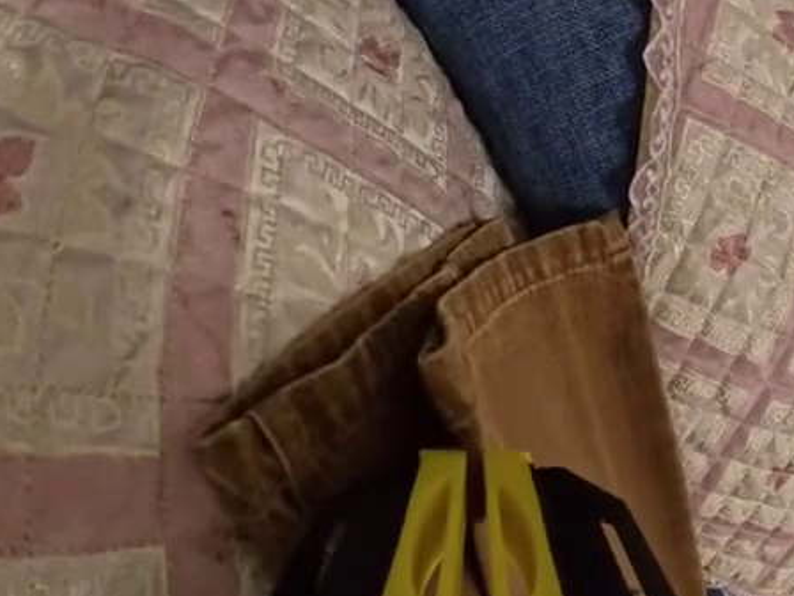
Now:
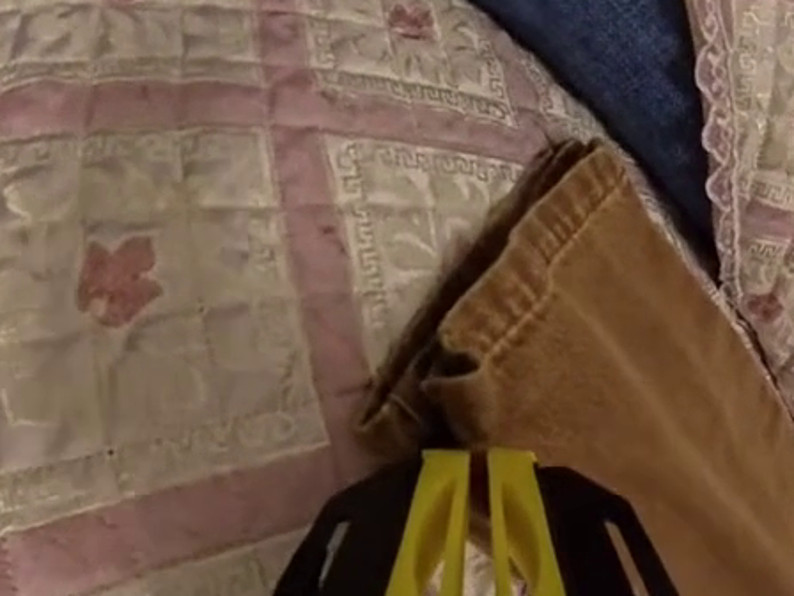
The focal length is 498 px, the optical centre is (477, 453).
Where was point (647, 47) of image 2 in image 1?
[593, 150]
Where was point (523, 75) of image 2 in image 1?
[465, 147]
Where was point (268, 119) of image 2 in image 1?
[209, 80]
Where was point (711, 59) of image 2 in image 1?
[649, 176]
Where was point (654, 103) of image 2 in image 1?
[582, 206]
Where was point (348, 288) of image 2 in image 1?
[230, 282]
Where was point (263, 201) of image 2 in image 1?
[170, 156]
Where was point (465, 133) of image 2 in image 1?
[396, 177]
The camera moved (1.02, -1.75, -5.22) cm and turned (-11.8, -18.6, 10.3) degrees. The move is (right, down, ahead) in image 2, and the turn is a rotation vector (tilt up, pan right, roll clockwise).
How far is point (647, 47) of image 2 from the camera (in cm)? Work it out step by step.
In image 1: (593, 150)
Lens distortion: too large to triangulate
Estimated depth ~ 35.6 cm
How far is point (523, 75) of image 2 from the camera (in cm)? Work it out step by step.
In image 1: (465, 147)
Lens distortion: too large to triangulate
Estimated depth ~ 43.3 cm
